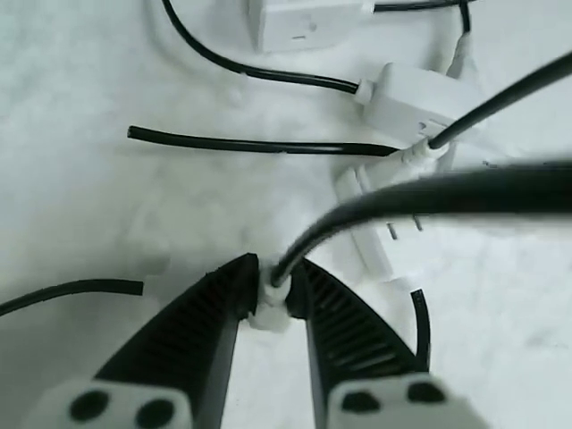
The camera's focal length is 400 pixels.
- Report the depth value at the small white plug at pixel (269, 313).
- I'd say 13.0 centimeters.
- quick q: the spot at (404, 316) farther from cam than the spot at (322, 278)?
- Yep
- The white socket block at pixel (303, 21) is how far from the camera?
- 17.8 centimeters from the camera.
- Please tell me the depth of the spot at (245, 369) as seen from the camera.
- Roughly 15.8 centimeters.
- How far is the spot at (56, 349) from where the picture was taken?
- Around 14.9 centimeters.
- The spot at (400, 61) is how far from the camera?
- Around 20.6 centimeters.
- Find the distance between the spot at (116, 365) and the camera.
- The camera is 8.4 centimeters from the spot at (116, 365).
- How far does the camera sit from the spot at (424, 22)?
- Estimated at 21.4 centimeters.
